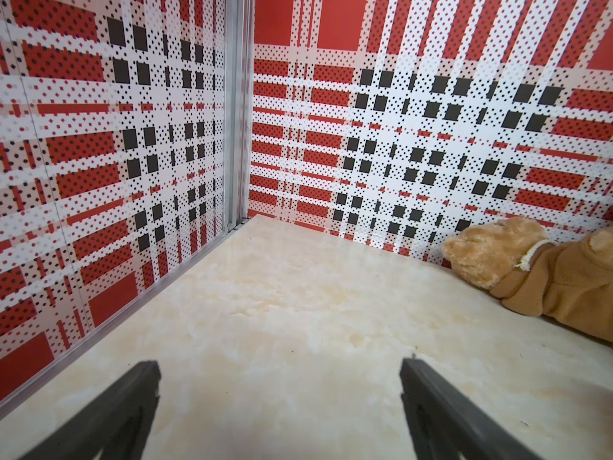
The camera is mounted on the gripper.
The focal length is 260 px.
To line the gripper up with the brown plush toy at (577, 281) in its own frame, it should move 35.6 centimeters right and 10.3 centimeters down.
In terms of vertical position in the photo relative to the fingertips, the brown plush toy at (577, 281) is further up.
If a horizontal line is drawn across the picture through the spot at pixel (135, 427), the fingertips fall above it.
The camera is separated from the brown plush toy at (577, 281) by 30.4 centimeters.
